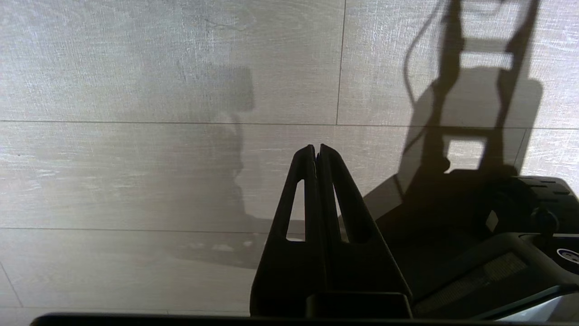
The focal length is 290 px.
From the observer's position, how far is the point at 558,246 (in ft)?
0.945

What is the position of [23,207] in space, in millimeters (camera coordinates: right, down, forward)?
(-462, 73, 503)

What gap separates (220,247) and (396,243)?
30.8 centimetres

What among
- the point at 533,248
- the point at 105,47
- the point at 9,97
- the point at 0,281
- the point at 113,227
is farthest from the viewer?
the point at 0,281

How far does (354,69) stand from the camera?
398mm

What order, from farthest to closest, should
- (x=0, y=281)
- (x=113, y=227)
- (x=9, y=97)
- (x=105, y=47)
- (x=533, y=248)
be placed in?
(x=0, y=281) > (x=113, y=227) > (x=9, y=97) > (x=105, y=47) > (x=533, y=248)

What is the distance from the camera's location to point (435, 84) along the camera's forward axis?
1.325 ft

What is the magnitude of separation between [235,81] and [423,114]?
271 millimetres

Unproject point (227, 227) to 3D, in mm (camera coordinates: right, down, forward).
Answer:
(-108, 106, 506)

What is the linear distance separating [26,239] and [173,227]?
284 millimetres

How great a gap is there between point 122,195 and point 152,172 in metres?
0.075

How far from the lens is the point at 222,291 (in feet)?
1.878

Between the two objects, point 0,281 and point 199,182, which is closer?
point 199,182

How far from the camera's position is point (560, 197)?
1.204 feet

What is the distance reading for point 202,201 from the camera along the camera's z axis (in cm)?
48.6

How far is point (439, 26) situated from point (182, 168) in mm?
412

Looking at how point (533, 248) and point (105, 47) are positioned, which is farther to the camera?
point (105, 47)

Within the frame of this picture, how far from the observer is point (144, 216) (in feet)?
1.649

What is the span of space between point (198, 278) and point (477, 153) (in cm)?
52.8

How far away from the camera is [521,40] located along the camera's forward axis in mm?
378

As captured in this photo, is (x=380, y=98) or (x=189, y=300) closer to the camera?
(x=380, y=98)

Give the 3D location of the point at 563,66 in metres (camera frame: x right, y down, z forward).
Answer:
(0.365, -0.132, 0.391)

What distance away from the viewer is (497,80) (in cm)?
39.9
